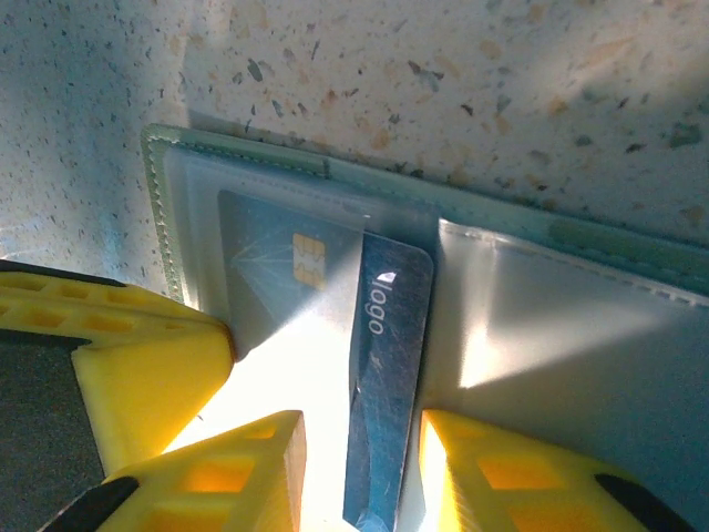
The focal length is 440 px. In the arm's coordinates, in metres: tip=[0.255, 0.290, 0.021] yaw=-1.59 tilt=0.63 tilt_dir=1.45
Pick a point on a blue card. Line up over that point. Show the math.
Blue card: pixel (388, 321)
Spot straight below the gripper: (375, 418)
Error right in the picture ≈ 0.004 m
Error up in the picture ≈ 0.025 m
Picture right, in the arm's axes = (cos(yaw), sin(yaw)) = (cos(-1.59), sin(-1.59)) = (-0.019, -1.000)
Picture up, in the arm's axes = (-sin(yaw), cos(yaw)) = (1.000, -0.019)
Move = error right × picture right + error up × picture up = 0.004 × (-0.019, -1.000) + 0.025 × (1.000, -0.019) = (0.025, -0.004) m
New position = tip + move = (0.255, 0.290) + (0.025, -0.004) = (0.280, 0.286) m
Distance to move = √(0.025² + (-0.004)²) = 0.025 m
Lined up before moving (within 0.02 m)? 0.025 ≥ 0.02, so no
